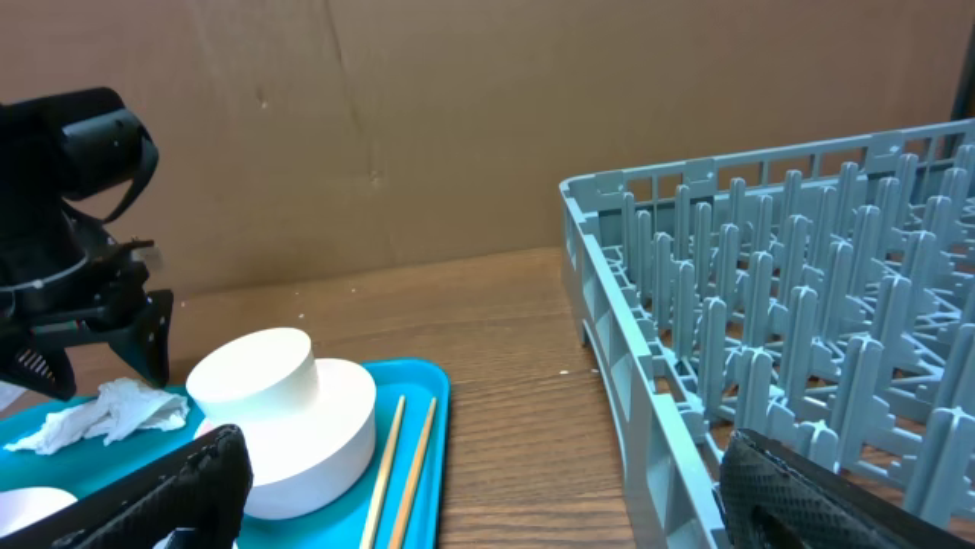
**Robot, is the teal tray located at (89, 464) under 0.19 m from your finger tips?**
No

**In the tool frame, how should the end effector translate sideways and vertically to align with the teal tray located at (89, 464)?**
0.314 m to the left and 0.228 m down

